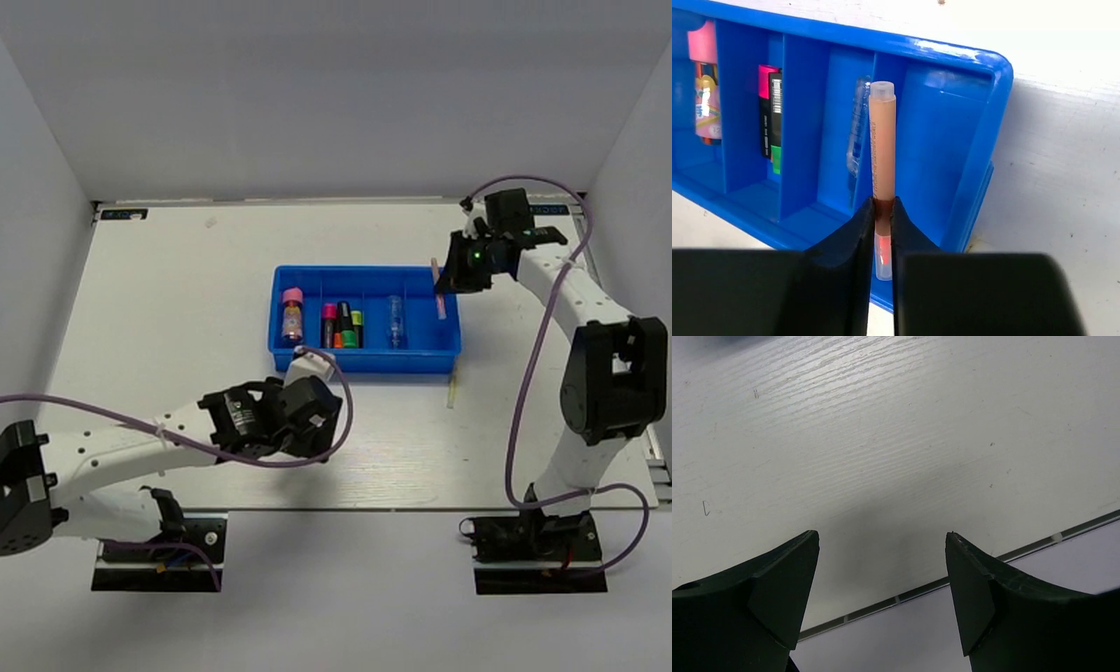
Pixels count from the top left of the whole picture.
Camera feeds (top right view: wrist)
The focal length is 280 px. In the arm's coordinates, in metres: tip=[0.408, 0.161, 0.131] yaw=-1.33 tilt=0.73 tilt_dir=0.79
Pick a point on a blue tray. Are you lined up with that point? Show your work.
Blue tray: at (983, 126)
Spot straight below the gripper: (884, 202)
Offset right in the image ≈ 0.044 m
Offset up in the image ≈ 0.040 m
Image right, in the arm's axes = (cos(yaw), sin(yaw)) = (cos(-1.33), sin(-1.33)) = (0.238, -0.971)
Image up, in the arm's axes = (-sin(yaw), cos(yaw)) = (0.971, 0.238)
Move = offset right * image right + offset up * image up = 0.044 * (0.238, -0.971) + 0.040 * (0.971, 0.238) = (0.049, -0.033) m
New position = tip + move = (0.408, 0.161) + (0.049, -0.033) = (0.457, 0.128) m
Length of the move = sqrt(0.049^2 + (-0.033)^2) = 0.059 m
Lined up (within 0.02 m)? 0.059 >= 0.02, so no
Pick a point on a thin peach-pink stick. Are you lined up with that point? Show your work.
Thin peach-pink stick: at (882, 132)
Spot straight below the gripper: (884, 202)
Offset right in the image ≈ 0.010 m
Offset up in the image ≈ 0.041 m
Image right, in the arm's axes = (cos(yaw), sin(yaw)) = (cos(-1.33), sin(-1.33)) = (0.238, -0.971)
Image up, in the arm's axes = (-sin(yaw), cos(yaw)) = (0.971, 0.238)
Move = offset right * image right + offset up * image up = 0.010 * (0.238, -0.971) + 0.041 * (0.971, 0.238) = (0.042, 0.000) m
New position = tip + move = (0.408, 0.161) + (0.042, 0.000) = (0.450, 0.161) m
Length of the move = sqrt(0.042^2 + 0.000^2) = 0.042 m
Lined up (within 0.02 m)? 0.042 >= 0.02, so no
